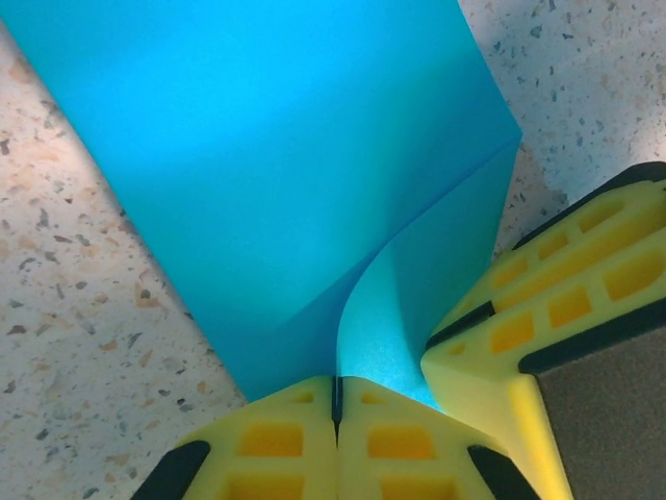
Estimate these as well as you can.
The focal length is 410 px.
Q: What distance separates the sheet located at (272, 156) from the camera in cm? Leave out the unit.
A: 8.9
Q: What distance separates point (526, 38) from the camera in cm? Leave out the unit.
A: 11.3
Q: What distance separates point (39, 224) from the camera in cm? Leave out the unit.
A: 7.7
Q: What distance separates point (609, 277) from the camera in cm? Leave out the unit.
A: 7.2
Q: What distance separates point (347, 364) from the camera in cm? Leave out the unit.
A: 9.8
